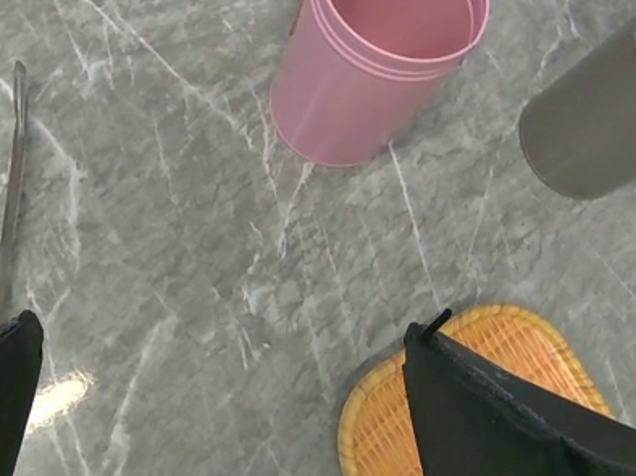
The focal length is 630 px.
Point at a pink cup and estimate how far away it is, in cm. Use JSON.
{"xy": [394, 12], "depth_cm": 45.2}
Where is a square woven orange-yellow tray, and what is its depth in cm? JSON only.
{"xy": [512, 336], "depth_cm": 47.3}
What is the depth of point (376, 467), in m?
0.43
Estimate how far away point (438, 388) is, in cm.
12.3
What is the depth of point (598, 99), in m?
0.45
